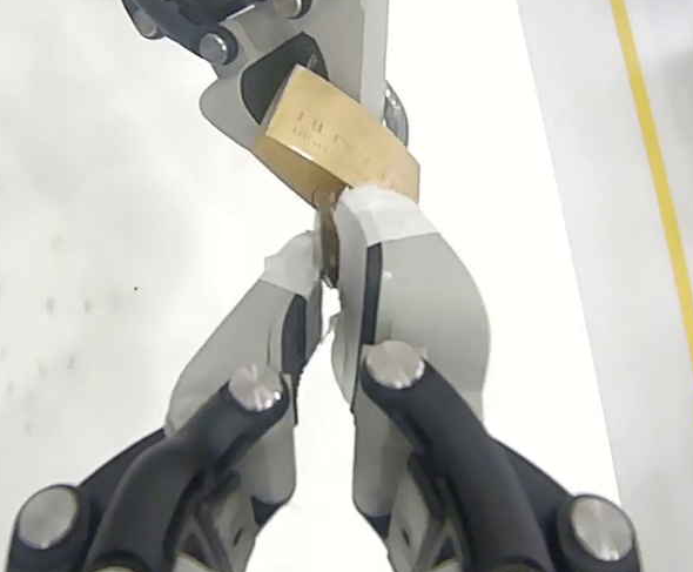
(1) Guess how far point <307, 52> is from the lens.
Solution: It's 13.8 centimetres away.
(2) Given the rectangular brass padlock located at <341, 142> and point <625, 275>, return the one farther from the camera.
Solution: I'd go with point <625, 275>.
(3) Tell me how much more distant point <643, 159> is than point <553, 258>.
Solution: Just about 143.3 centimetres.
(4) What's the distance from my viewpoint to point <596, 143>?
Solution: It's about 175.3 centimetres away.
(5) Which one is closer up, point <656, 280> or point <143, 419>?
Solution: Going with point <143, 419>.
(6) What distance is there between point <656, 280> and the rectangular brass padlock located at <341, 142>?
Solution: Around 199.6 centimetres.
